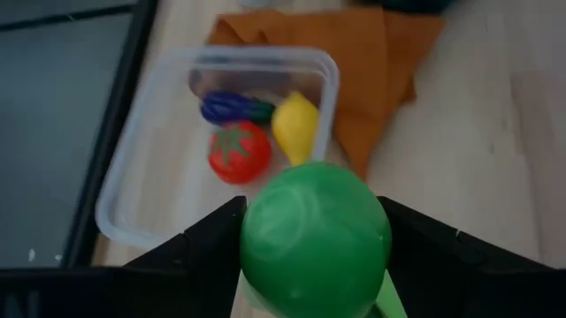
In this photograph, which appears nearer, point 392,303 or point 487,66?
point 392,303

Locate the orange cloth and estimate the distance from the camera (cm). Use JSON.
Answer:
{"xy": [371, 62], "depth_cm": 21.7}

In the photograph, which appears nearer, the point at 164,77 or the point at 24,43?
the point at 164,77

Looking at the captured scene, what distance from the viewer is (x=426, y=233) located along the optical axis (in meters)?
0.074

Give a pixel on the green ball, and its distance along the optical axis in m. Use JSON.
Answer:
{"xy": [316, 238], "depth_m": 0.070}

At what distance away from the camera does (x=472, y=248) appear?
6.5 centimetres

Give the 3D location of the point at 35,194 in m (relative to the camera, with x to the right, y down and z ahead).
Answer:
(-1.279, 0.167, 1.455)

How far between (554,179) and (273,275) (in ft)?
0.796

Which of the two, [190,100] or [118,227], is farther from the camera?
[190,100]

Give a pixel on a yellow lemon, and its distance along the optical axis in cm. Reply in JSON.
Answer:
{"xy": [294, 125], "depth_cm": 23.0}

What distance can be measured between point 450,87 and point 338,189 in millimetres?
225

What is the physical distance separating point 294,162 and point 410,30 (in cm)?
14.9

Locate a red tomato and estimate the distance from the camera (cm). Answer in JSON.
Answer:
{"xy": [240, 153], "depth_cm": 22.7}

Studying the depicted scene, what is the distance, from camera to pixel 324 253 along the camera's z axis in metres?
0.070

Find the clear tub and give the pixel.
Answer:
(133, 189)

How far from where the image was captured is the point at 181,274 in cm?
5.5

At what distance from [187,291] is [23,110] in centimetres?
225.4

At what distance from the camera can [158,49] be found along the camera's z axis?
35.7 cm

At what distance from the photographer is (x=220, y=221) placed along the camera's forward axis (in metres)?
0.083

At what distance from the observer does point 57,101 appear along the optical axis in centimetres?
161.9

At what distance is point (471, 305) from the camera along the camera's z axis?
59mm

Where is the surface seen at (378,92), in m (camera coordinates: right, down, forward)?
(0.069, -0.052, 0.212)
